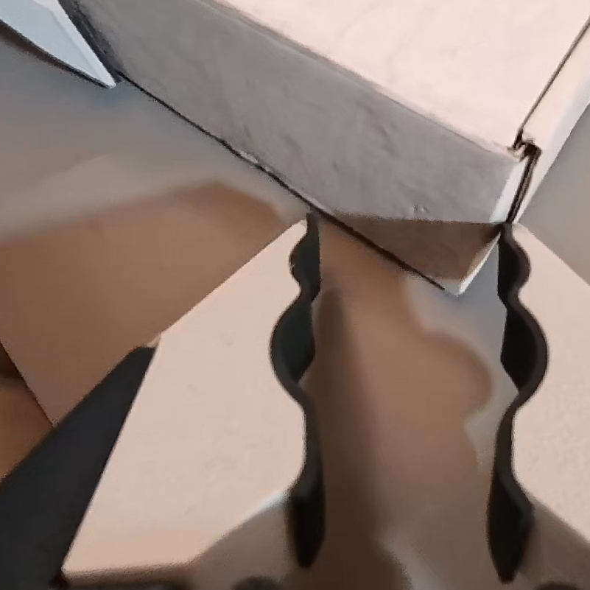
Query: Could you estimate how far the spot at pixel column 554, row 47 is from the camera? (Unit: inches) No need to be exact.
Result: 4in
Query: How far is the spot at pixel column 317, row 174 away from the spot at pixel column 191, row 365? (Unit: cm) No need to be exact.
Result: 8cm
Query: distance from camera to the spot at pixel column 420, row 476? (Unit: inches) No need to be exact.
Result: 6in
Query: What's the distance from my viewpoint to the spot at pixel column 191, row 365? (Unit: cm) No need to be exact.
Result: 9cm
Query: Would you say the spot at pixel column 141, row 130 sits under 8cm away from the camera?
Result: no
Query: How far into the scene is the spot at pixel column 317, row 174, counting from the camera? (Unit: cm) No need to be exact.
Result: 16cm
